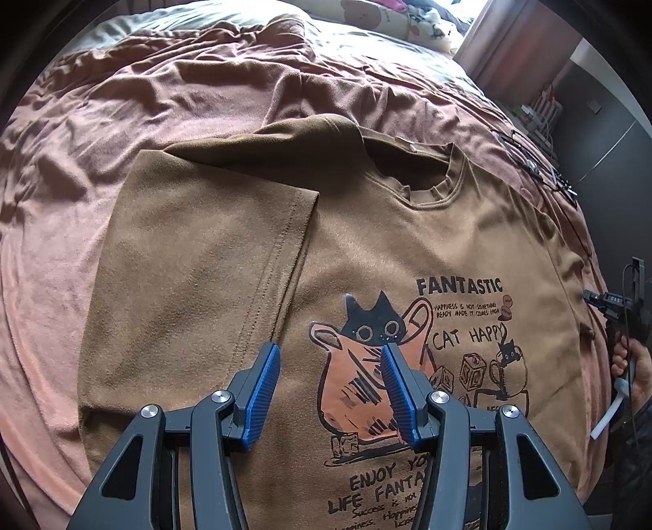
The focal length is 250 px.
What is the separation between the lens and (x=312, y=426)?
0.417ft

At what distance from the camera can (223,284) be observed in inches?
5.91

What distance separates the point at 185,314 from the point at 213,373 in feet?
0.131

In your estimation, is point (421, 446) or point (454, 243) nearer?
point (421, 446)

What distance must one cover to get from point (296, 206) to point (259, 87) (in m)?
0.195

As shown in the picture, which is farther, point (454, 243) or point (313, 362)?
point (454, 243)

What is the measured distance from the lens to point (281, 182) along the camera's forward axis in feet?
0.622

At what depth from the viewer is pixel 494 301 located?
202mm

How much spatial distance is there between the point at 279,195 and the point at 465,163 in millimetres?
247

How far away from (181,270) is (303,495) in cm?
15.9

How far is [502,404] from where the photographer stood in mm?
155

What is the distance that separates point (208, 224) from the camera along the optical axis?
0.533 ft

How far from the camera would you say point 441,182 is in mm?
253

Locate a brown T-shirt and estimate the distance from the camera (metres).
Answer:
(407, 244), 0.200 metres

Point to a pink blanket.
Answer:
[82, 203]

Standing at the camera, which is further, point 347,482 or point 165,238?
point 165,238

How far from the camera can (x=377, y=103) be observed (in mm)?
247

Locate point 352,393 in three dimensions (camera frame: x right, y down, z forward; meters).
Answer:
(0.015, 0.067, 0.140)

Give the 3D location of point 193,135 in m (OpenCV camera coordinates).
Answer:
(-0.135, -0.147, 0.193)
